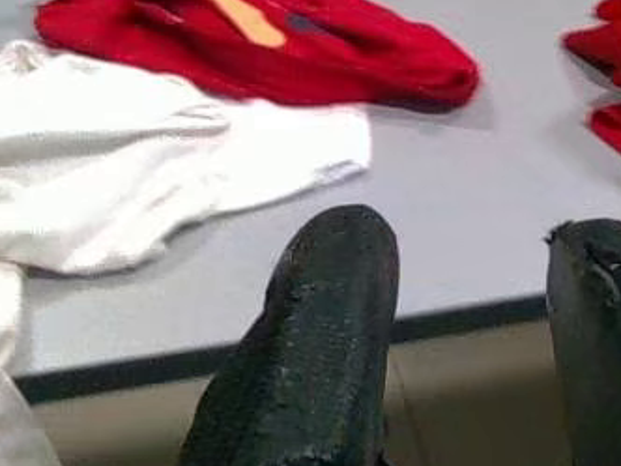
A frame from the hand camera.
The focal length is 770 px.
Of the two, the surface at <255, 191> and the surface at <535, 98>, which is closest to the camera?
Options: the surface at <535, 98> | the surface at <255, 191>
the surface at <255, 191>

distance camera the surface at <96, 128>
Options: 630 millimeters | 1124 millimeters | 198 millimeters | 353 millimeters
353 millimeters

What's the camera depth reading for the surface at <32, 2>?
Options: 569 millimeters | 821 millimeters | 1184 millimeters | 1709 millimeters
569 millimeters

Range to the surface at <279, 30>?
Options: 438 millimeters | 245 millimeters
438 millimeters

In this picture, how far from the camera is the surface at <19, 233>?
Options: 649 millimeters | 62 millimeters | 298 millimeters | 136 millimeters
298 millimeters

